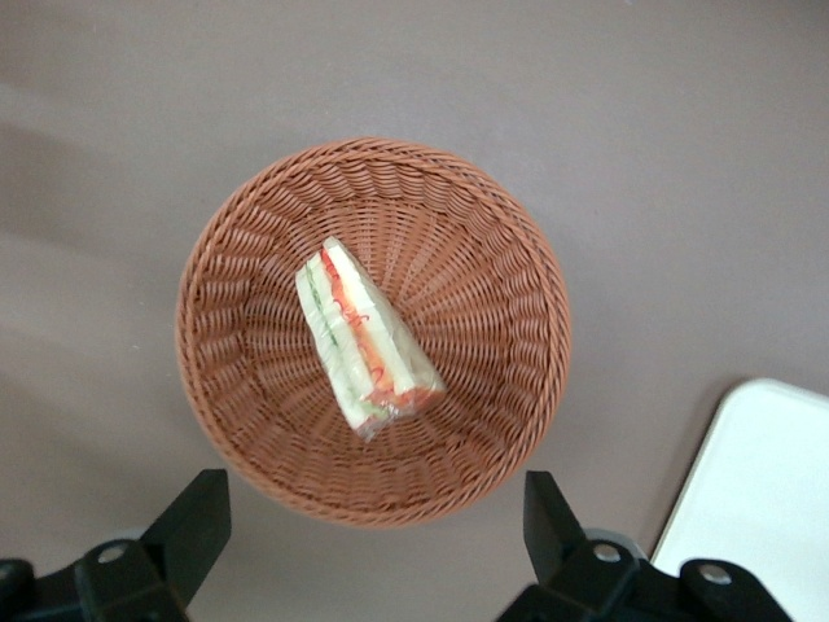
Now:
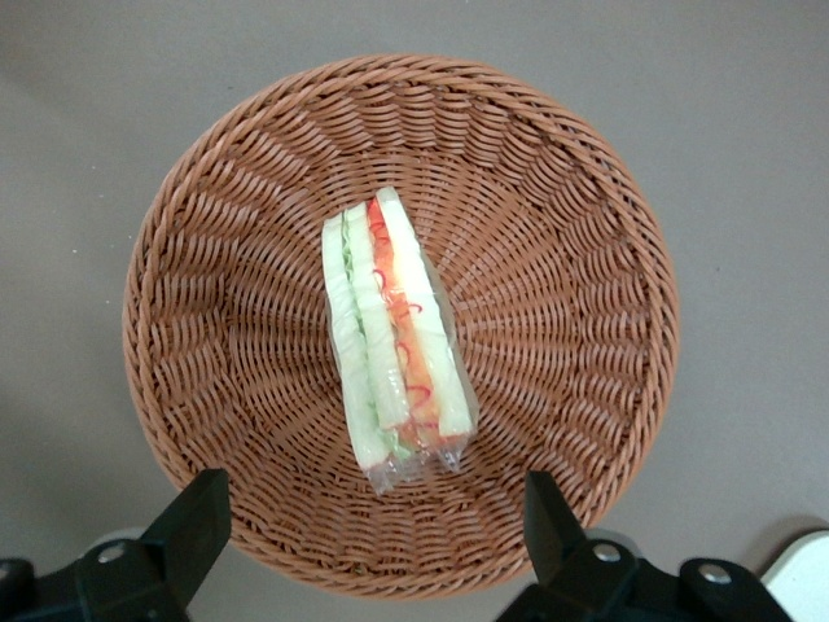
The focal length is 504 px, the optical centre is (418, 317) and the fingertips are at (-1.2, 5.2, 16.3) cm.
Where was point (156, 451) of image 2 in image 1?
[212, 440]
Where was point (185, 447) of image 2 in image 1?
[232, 435]
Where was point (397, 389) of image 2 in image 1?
[361, 373]
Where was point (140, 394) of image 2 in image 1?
[196, 401]
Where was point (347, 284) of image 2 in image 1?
[319, 314]
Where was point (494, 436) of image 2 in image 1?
[465, 386]
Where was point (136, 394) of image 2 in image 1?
[193, 401]
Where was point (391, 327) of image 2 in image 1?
[352, 334]
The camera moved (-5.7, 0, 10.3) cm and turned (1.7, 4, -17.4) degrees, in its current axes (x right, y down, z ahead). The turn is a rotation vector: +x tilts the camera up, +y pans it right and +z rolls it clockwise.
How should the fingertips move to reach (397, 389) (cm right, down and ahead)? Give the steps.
Same point in image 1: (361, 373)
Lens distortion: small
Without the rotation = (361, 373) rotated by (-1.7, -4, 17.4) degrees = (309, 363)
Shift in x = 309 − 397 = -88 px
Pixels from centre = 309 − 418 = -109 px
Depth = (focal length × move right − pixels from centre × move ahead) / shift = (504 × (-5.7) − (-109) × 10.3) / (-88) = (-2872.8 − (-1122.7)) / (-88) = -1750.1 / (-88) = 19.9 cm
Right of the camera = (x − centre x) × depth / focal length = (397 − 418) × 19.9 / 504 = -0.8 cm
Down from the camera = (y − centre y) × depth / focal length = (389 − 317) × 19.9 / 504 = 2.8 cm
Offset = (right, down, depth) − fingertips = (-0.8, 2.8, 19.9) − (-1.2, 5.2, 16.3) = (0.4, -2.4, 3.6) cm
Between the fingers? no
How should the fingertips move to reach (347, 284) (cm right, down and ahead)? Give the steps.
Same point in image 1: (319, 314)
Lens distortion: small
Without the rotation = (319, 314) rotated by (-1.7, -4, 17.4) degrees = (286, 294)
Shift in x = 286 − 347 = -61 px
Pixels from centre = 286 − 418 = -132 px
Depth = (focal length × move right − pixels from centre × move ahead) / shift = (504 × (-5.7) − (-132) × 10.3) / (-61) = (-2872.8 − (-1359.6)) / (-61) = -1513.2 / (-61) = 24.8 cm
Right of the camera = (x − centre x) × depth / focal length = (347 − 418) × 24.8 / 504 = -3.5 cm
Down from the camera = (y − centre y) × depth / focal length = (284 − 317) × 24.8 / 504 = -1.6 cm
Offset = (right, down, depth) − fingertips = (-3.5, -1.6, 24.8) − (-1.2, 5.2, 16.3) = (-2.3, -6.8, 8.5) cm
Between the fingers? no
